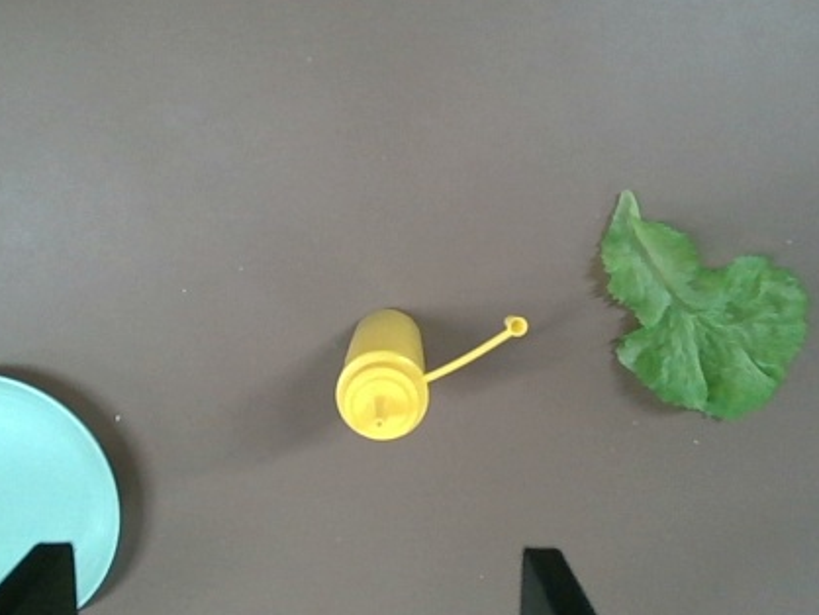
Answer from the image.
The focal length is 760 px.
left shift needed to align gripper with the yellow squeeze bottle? No.
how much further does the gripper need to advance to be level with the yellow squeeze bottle 214 mm.
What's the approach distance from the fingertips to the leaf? 342 mm.
